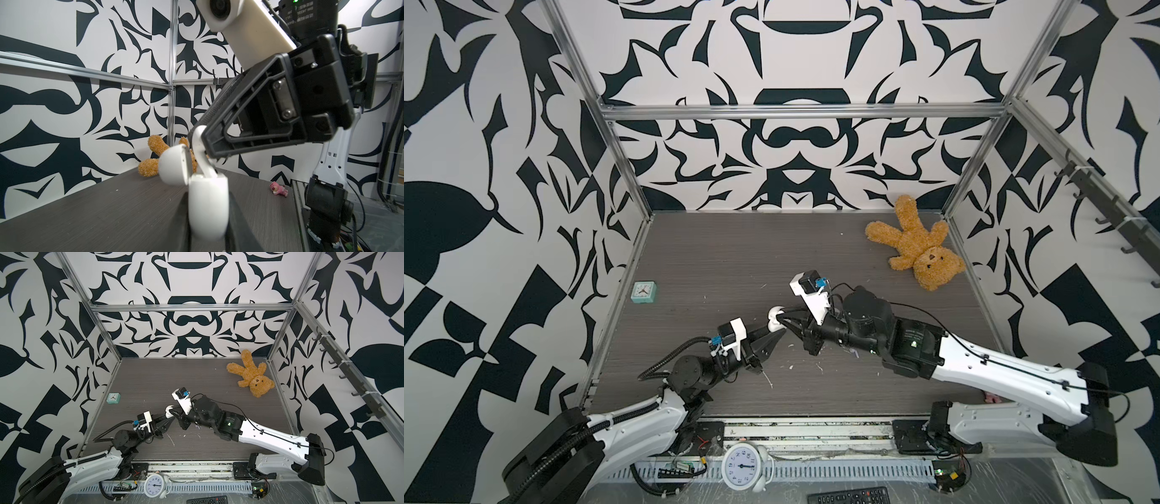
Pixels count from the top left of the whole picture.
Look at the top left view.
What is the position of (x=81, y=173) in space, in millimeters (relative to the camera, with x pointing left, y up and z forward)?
(490, -194, 548)

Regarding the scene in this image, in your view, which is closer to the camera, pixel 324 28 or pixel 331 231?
pixel 324 28

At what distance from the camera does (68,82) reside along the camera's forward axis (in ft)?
1.626

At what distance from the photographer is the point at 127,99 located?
2.280 ft

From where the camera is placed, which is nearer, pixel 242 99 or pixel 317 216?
pixel 242 99

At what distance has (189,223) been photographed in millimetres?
72

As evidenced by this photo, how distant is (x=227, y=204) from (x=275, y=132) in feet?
0.220

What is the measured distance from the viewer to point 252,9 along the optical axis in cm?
11.1

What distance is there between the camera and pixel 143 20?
0.728m

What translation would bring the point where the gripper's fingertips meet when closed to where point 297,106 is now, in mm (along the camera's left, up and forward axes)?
(-67, 61, 10)

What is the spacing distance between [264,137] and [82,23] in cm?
72.8

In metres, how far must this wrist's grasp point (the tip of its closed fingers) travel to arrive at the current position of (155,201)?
0.467

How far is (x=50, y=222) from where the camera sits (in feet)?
1.241

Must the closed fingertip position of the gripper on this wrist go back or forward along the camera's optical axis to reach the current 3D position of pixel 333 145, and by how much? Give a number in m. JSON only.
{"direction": "forward", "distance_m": 0.267}

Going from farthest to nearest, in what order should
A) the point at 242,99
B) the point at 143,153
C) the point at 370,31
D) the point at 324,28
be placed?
1. the point at 143,153
2. the point at 370,31
3. the point at 324,28
4. the point at 242,99

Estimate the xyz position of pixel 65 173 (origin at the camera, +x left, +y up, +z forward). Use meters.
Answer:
(0.511, -0.176, 0.505)

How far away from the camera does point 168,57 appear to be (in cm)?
90.3

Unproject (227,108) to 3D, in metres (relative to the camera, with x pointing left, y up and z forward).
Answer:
(-0.012, 0.007, 0.088)

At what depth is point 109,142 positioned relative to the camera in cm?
63.8

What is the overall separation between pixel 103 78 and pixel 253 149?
2.221ft

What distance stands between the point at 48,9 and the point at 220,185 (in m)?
0.709

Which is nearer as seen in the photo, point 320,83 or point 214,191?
point 214,191

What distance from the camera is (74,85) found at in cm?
51.1

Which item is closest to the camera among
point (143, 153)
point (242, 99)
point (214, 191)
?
point (214, 191)

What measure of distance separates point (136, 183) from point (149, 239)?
0.886 ft

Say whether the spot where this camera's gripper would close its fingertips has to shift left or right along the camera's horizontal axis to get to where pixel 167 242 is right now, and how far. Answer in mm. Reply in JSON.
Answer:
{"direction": "left", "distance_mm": 17}

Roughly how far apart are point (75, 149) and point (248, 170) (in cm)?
76.7
